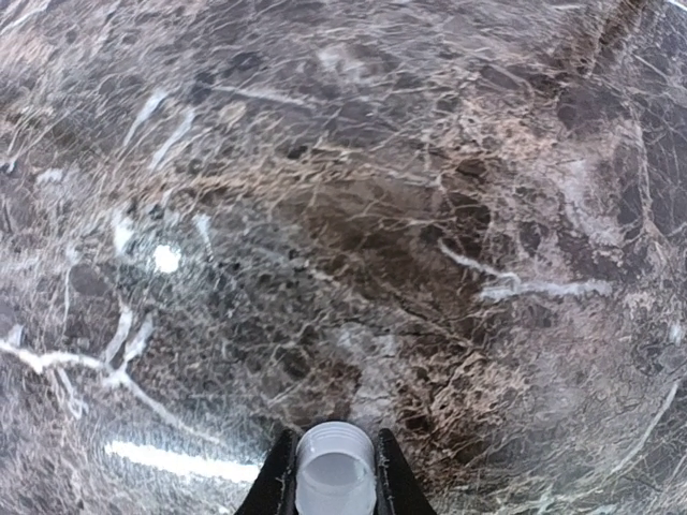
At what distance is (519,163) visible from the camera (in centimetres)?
9.8

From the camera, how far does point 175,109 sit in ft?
0.35

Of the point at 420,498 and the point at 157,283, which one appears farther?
the point at 157,283

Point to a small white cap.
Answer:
(335,472)

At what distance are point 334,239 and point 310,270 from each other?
0.036 ft

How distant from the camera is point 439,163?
0.328 ft

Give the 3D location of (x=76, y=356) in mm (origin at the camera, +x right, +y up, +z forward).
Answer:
(-93, -36, 108)

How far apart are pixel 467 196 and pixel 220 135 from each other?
2.99 inches

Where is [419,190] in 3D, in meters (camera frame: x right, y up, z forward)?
(0.024, 0.019, 0.100)

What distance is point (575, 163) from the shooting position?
0.10m

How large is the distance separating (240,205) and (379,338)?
5.5 centimetres

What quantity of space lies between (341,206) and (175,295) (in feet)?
0.19

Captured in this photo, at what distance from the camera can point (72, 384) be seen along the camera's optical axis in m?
0.11

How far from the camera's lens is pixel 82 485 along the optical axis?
108 mm

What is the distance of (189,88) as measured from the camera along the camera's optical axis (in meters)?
0.11

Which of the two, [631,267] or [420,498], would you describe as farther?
[631,267]

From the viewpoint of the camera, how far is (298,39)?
105 millimetres
